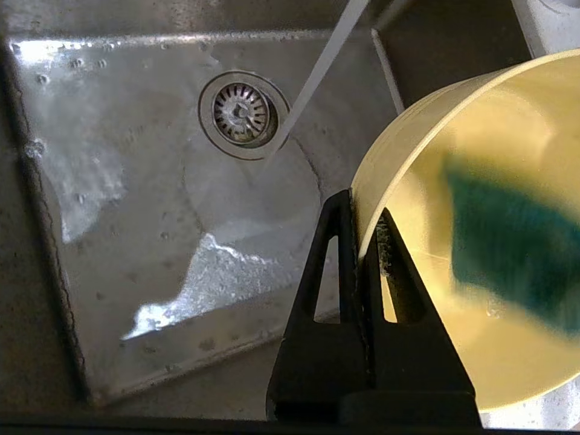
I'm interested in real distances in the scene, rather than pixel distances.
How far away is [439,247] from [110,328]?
346 mm

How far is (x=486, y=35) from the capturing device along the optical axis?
1.399ft

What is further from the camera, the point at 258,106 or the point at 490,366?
the point at 258,106

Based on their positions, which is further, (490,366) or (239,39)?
(239,39)

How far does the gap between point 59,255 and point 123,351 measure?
114mm

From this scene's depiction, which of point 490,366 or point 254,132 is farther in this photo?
point 254,132

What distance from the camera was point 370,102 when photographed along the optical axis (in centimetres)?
55.6

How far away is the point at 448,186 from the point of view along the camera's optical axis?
0.172m

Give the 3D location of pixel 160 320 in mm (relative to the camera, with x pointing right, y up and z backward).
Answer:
(-134, -107, -415)

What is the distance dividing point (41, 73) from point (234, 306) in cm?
32.0

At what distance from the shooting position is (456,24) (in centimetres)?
45.7

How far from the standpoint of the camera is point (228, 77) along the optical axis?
1.625ft

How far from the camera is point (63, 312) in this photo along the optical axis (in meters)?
0.390

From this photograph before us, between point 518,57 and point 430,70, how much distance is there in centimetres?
12.6

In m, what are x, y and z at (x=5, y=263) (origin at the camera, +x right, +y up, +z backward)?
(-0.205, -0.033, -0.293)

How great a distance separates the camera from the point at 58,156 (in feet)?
1.365

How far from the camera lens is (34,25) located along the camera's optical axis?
1.341 ft

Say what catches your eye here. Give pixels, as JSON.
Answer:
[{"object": "sponge", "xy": [530, 266]}]
